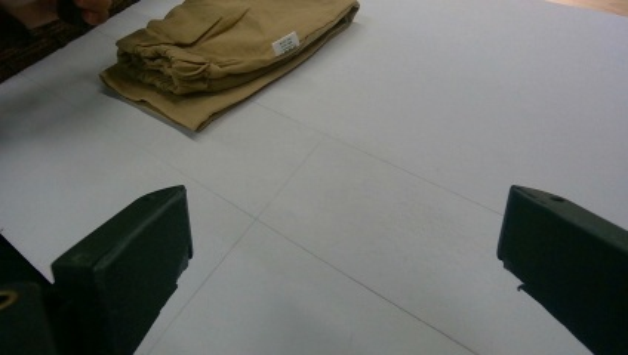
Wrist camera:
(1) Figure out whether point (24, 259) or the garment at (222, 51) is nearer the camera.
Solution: Point (24, 259).
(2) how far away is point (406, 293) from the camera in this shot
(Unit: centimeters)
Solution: Roughly 19.5 cm.
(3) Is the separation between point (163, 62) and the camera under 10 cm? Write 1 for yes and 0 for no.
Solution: 0
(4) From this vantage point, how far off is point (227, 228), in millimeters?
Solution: Roughly 227 mm.
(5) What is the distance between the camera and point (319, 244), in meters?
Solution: Roughly 0.216 m.
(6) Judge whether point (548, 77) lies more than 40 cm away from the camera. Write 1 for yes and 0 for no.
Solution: 0
